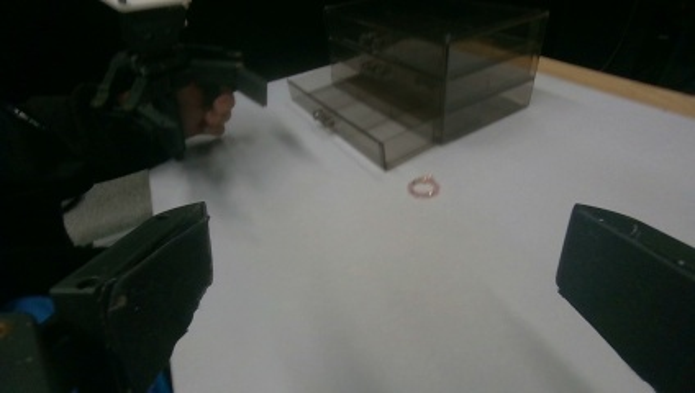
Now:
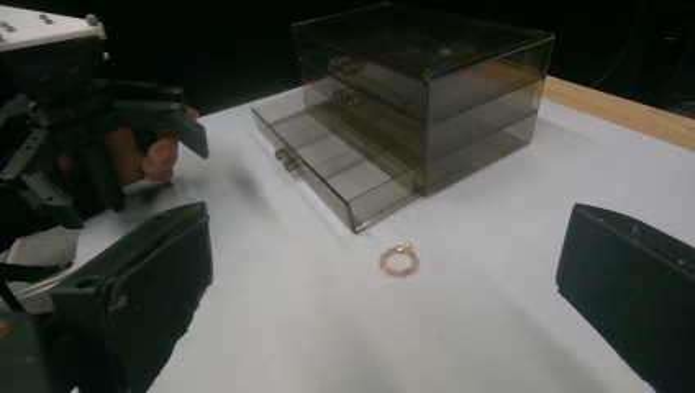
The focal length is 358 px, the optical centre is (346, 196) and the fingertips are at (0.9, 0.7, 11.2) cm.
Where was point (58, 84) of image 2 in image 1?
[154, 42]
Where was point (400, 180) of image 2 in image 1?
[422, 130]
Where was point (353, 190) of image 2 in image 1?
[385, 135]
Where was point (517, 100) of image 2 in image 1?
[517, 69]
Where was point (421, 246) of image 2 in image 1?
[441, 177]
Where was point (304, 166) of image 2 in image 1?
[340, 121]
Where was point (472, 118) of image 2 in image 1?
[482, 80]
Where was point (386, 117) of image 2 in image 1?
[408, 82]
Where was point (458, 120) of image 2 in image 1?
[471, 80]
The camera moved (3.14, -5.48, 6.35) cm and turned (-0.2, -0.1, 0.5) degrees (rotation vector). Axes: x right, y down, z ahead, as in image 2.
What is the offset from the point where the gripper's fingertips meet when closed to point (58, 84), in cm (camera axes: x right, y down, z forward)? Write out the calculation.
Same point in image 1: (154, 42)
Lens distortion: small
With the camera's turn undone = (154, 42) rotated by (0.2, 0.1, -0.5) degrees = (153, 42)
Disparity in x = 153 - 58 = 95 px
Pixels from centre = 153 - 346 = -193 px
Depth = (focal length * move right - pixels from centre * move ahead) / disparity = (358 * 3.14 - (-193) * 6.35) / 95 = (1124.12 - (-1225.55)) / 95 = 2349.67 / 95 = 24.7 cm
Right of the camera ~ -20.2 cm
Down from the camera ~ -7.8 cm
Offset = (right, down, depth) - fingertips = (-20.2, -7.8, 24.7) - (0.9, 0.7, 11.2) = (-21.1, -8.5, 13.5) cm
If I closed now, would that point be between the fingertips? no
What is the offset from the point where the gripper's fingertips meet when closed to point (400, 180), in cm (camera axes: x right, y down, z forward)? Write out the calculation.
Same point in image 1: (422, 130)
Lens distortion: small
With the camera's turn undone = (422, 130) rotated by (0.2, 0.1, -0.5) degrees = (422, 128)
Disparity in y = 128 - 180 = -52 px
Pixels from centre = 128 - 196 = -68 px
Depth = (focal length * move down - pixels from centre * move ahead) / disparity = (358 * (-5.48) - (-68) * 6.35) / (-52) = (-1961.84 - (-431.8)) / (-52) = -1530.04 / (-52) = 29.4 cm
Right of the camera = (x - centre x) * depth / focal length = (400 - 346) * 29.4 / 358 = 4.4 cm
Down from the camera = (y - centre y) * depth / focal length = (180 - 196) * 29.4 / 358 = -1.3 cm
Offset = (right, down, depth) - fingertips = (4.4, -1.3, 29.4) - (0.9, 0.7, 11.2) = (3.5, -2.0, 18.2) cm
If I closed now, would that point be between the fingertips? no
